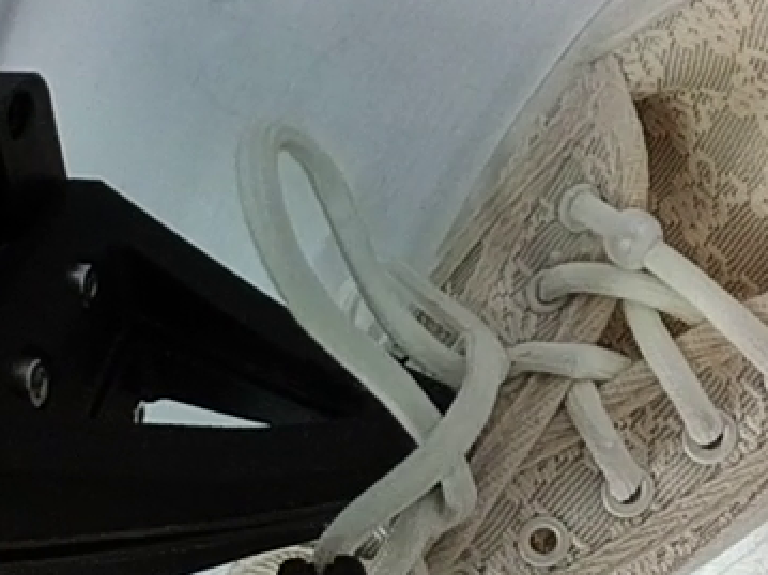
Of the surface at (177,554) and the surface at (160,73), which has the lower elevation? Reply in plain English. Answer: The one that's lower is the surface at (160,73).
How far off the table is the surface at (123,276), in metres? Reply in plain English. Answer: Relative to the table, the height of the surface at (123,276) is 0.103m.
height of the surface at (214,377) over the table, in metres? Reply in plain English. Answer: Relative to the table, the height of the surface at (214,377) is 0.088m.
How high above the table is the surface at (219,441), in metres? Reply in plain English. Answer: The surface at (219,441) is 0.105m above the table.
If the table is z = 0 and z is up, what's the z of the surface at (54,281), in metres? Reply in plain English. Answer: Measured up from the table, the surface at (54,281) is at 0.117m.
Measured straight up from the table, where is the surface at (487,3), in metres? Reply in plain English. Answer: The surface at (487,3) is 0.000m above the table.
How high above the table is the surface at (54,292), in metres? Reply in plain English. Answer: Relative to the table, the height of the surface at (54,292) is 0.117m.
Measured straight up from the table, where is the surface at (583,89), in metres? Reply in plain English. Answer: Measured up from the table, the surface at (583,89) is at 0.048m.
